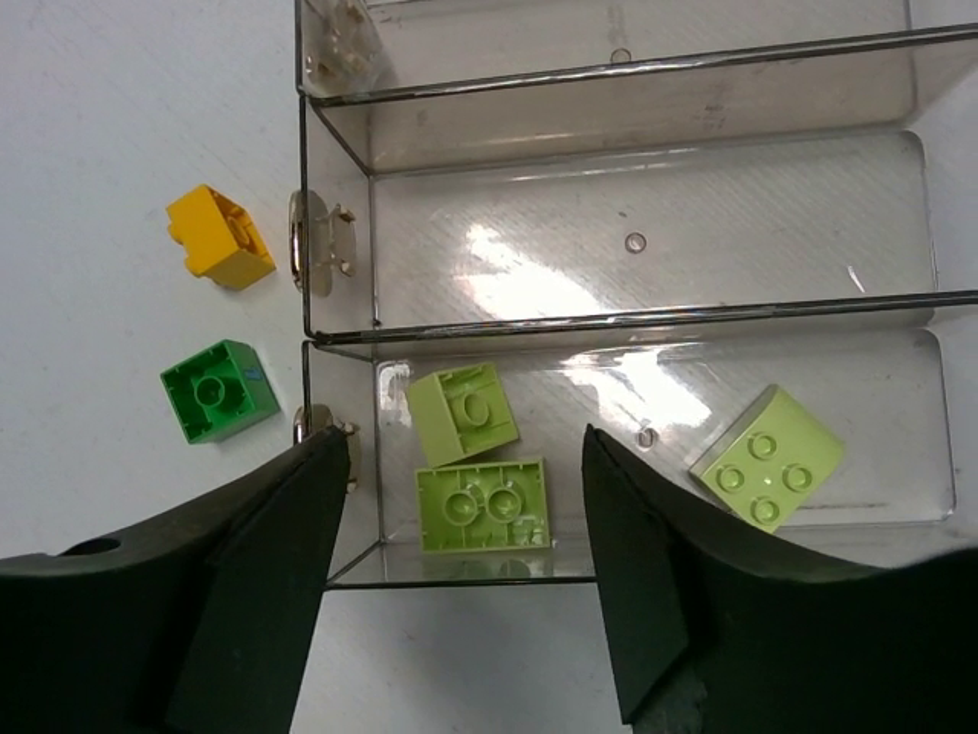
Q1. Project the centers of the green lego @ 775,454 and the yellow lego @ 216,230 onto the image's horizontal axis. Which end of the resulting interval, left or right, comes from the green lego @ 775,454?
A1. right

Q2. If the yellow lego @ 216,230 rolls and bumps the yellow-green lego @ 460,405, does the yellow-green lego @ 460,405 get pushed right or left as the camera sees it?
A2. right

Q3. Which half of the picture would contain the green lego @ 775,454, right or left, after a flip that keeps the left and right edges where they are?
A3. right

